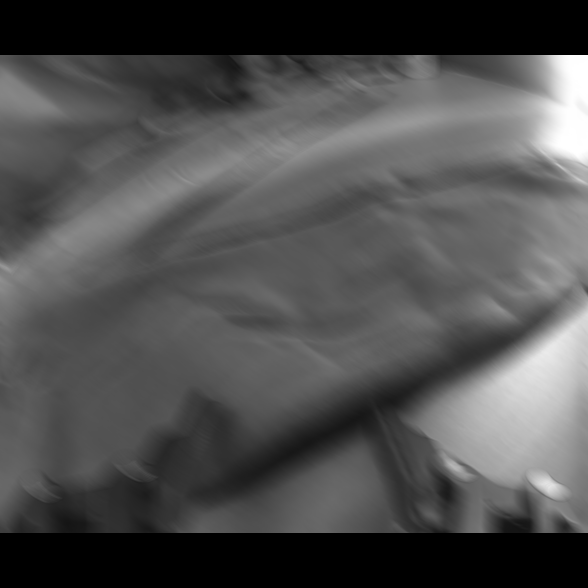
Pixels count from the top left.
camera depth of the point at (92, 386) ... 14.5 centimeters
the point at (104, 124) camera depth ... 38.2 centimeters
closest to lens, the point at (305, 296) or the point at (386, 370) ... the point at (386, 370)
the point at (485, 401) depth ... 10.6 centimeters
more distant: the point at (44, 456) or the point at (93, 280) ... the point at (93, 280)
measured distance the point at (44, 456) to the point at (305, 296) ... 15.6 centimeters
